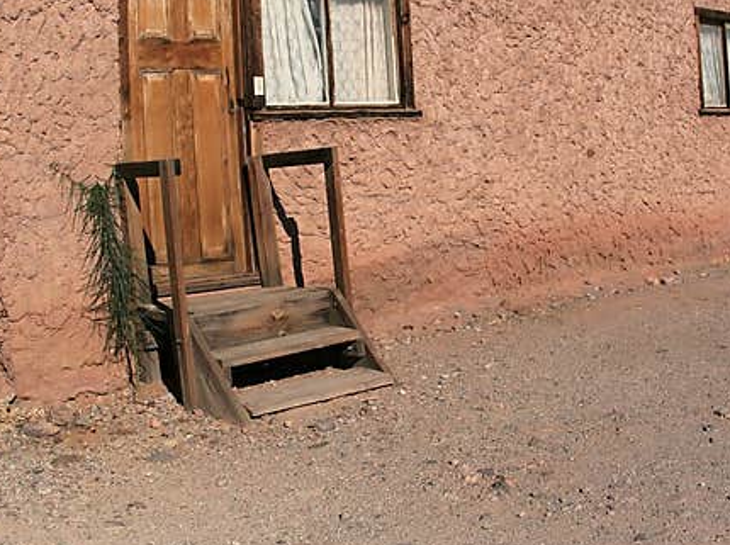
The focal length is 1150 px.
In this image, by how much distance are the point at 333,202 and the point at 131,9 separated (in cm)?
161

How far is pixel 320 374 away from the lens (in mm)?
6561

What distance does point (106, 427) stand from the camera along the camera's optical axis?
603 centimetres

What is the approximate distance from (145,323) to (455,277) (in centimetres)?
258

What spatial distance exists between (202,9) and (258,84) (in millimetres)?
559

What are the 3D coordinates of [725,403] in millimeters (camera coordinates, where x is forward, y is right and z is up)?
(6055, 1922, -696)

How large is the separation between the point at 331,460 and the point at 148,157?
93.9 inches

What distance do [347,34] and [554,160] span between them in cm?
210

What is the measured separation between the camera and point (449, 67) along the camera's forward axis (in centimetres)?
817

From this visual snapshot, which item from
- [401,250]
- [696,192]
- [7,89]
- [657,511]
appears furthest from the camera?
[696,192]

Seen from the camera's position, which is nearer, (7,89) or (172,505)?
(172,505)

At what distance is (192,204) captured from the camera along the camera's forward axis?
703cm

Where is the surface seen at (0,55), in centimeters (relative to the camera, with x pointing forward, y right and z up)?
(618, -192, 115)

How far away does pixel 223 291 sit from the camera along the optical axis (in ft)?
23.1

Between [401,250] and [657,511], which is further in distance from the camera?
[401,250]

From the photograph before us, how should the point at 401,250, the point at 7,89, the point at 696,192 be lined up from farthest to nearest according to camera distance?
1. the point at 696,192
2. the point at 401,250
3. the point at 7,89

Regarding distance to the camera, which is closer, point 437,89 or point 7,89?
point 7,89

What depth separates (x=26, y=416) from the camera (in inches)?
240

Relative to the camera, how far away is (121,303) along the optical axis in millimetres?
6397

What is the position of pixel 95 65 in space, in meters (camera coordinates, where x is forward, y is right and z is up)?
(6.49, -1.49, 1.15)

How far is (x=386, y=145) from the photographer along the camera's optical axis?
7754mm

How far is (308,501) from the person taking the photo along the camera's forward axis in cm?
486

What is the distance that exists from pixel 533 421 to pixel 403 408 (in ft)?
2.36
